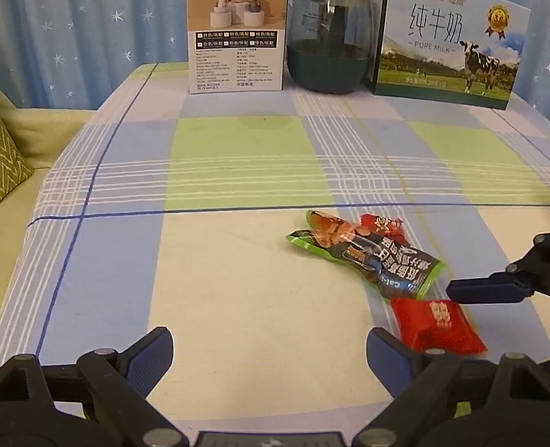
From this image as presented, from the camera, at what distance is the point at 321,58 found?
47.8 centimetres

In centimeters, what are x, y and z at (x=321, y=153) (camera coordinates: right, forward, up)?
(4.9, 38.1, 7.4)

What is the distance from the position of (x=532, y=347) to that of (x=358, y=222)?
0.177 meters

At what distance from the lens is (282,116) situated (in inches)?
17.45

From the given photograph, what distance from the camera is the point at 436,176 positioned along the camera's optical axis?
364mm

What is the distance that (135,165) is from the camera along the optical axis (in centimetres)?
35.2

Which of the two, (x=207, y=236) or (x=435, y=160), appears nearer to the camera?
(x=207, y=236)

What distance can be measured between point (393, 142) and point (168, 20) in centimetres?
67.5

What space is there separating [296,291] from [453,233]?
15.7 cm

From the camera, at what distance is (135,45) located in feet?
2.705

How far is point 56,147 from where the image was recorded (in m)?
0.907

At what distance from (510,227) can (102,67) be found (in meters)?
1.040

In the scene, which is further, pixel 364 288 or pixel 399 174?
pixel 399 174

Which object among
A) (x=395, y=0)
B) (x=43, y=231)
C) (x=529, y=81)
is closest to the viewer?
(x=43, y=231)

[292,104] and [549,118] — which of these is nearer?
[292,104]

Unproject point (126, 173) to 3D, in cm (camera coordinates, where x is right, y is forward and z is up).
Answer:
(-14.6, 34.2, 5.1)

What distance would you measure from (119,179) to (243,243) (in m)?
0.150

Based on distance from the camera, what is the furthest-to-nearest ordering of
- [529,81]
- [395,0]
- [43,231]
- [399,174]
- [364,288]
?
1. [529,81]
2. [395,0]
3. [399,174]
4. [43,231]
5. [364,288]

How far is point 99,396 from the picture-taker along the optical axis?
0.227 feet

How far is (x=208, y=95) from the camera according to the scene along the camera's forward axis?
0.490 meters

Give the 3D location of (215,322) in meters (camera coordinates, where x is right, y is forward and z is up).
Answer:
(-0.038, 0.227, -0.062)

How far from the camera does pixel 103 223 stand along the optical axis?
289mm

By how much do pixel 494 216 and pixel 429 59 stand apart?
299mm
